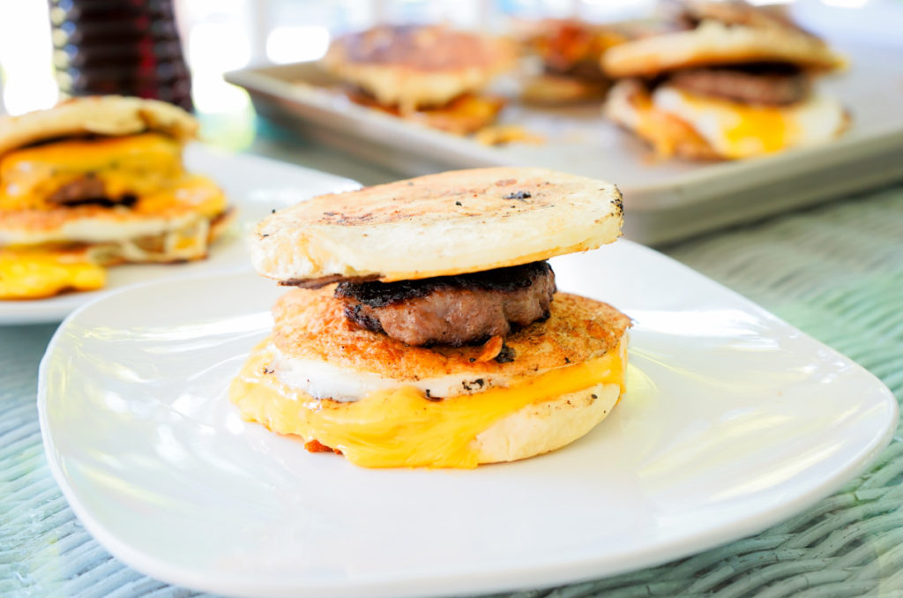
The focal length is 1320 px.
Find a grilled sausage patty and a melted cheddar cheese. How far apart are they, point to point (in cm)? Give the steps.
Grilled sausage patty: pixel (452, 305), depth ≈ 32.5 cm
Melted cheddar cheese: pixel (403, 414), depth ≈ 31.7 cm
Gap in the image plane ≈ 2.9 cm
Depth gap = 32.5 - 31.7 = 0.8 cm
Straight-line distance = √(gap in the image plane² + depth gap²) = √(2.9² + 0.8²) = 3.0 cm
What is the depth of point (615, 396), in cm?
33.3
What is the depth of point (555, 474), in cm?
31.3
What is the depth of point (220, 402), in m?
0.35
